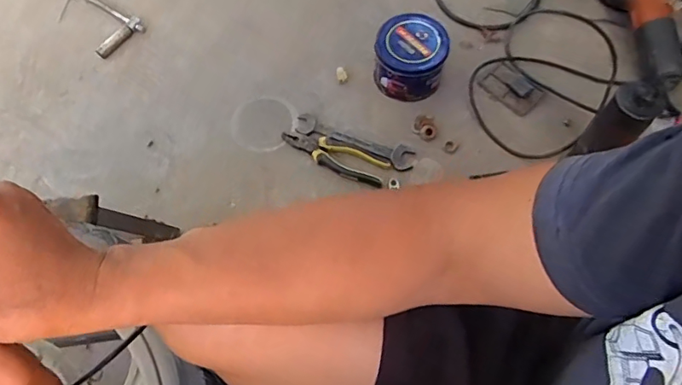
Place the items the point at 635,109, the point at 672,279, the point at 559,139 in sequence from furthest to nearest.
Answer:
the point at 559,139
the point at 635,109
the point at 672,279

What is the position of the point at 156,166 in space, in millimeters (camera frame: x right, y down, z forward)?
(-323, -46, 879)

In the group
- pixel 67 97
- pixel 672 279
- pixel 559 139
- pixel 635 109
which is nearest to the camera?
pixel 672 279

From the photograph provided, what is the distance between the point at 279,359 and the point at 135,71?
2.462 ft

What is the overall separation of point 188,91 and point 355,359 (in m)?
0.692

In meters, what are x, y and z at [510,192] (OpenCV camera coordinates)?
(0.112, 0.000, 0.349)

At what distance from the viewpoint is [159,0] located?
3.275ft

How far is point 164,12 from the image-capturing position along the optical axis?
991 mm

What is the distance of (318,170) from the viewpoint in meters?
0.858

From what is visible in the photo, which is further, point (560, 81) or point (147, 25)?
point (147, 25)

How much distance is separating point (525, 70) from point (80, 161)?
2.618ft

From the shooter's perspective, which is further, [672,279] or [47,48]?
[47,48]

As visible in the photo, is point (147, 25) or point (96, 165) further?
point (147, 25)

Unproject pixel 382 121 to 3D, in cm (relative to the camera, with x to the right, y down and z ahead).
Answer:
(7.1, -12.3, 89.4)

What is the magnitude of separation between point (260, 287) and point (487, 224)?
154 mm

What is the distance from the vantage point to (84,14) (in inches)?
39.05

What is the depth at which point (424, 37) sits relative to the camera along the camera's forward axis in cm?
85.3

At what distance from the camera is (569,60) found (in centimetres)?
89.4

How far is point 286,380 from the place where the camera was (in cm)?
40.6

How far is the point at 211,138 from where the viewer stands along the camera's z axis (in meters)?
0.904

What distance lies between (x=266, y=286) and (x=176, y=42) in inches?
31.03

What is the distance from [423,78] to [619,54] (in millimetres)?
341

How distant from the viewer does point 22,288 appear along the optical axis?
273 millimetres
